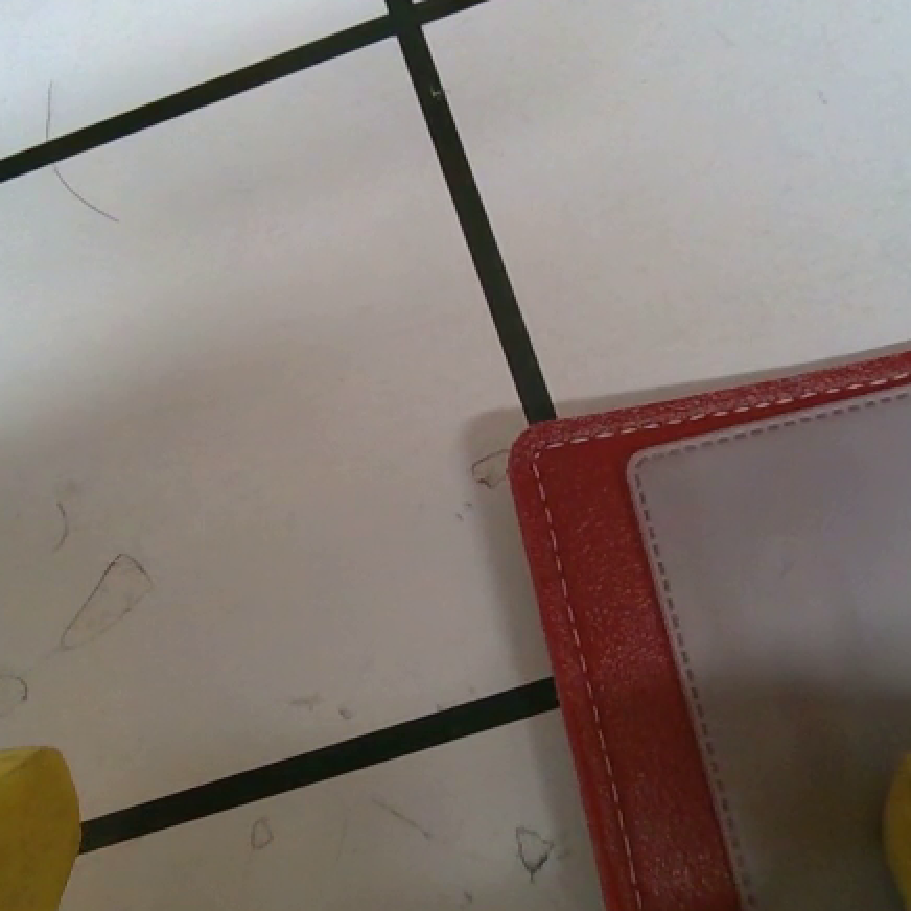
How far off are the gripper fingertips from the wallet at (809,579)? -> 4.6 cm
